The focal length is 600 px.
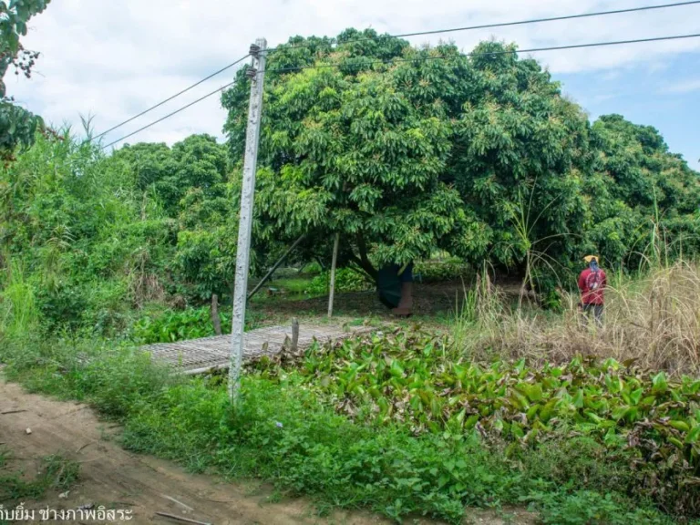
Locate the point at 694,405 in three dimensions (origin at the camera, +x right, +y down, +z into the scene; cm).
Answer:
(276, 114, 480)

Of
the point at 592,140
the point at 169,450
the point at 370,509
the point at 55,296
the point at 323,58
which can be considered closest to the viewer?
the point at 370,509

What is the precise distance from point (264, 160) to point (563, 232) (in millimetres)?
5916

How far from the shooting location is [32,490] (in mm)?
3875

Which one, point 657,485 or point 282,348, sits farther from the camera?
point 282,348

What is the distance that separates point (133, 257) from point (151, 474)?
7.74 metres

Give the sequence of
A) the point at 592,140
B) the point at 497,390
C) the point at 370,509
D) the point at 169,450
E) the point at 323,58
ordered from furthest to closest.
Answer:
1. the point at 592,140
2. the point at 323,58
3. the point at 497,390
4. the point at 169,450
5. the point at 370,509

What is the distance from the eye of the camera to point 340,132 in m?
10.3

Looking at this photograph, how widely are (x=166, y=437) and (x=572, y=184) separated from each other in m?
8.95

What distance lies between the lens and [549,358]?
7168 millimetres

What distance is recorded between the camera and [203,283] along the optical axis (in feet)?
37.7

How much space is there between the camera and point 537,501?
12.4ft

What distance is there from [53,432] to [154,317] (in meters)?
5.10

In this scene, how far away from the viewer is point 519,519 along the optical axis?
11.9 ft

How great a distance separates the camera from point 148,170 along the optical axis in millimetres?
17906

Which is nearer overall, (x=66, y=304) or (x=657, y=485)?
(x=657, y=485)

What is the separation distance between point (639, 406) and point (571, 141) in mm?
8011

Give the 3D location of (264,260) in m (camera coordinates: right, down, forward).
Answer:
(-1.71, -0.05, 12.00)

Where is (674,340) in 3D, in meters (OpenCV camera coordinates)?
(3.47, 0.83, 6.39)

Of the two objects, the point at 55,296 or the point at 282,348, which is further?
the point at 55,296

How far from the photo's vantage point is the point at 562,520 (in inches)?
138

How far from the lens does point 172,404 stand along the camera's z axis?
5352 mm

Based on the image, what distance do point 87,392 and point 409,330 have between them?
462 centimetres
